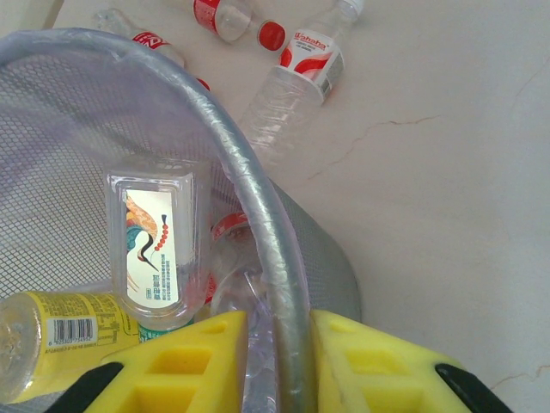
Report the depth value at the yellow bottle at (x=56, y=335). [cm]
Roughly 21.2 centimeters from the viewpoint.
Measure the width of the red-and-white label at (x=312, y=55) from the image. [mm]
Best guess: 64 millimeters.
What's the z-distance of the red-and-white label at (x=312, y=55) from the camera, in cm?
Close to 34.5 centimeters.
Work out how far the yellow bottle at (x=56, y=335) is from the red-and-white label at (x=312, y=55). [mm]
Around 324 millimeters, point to point.
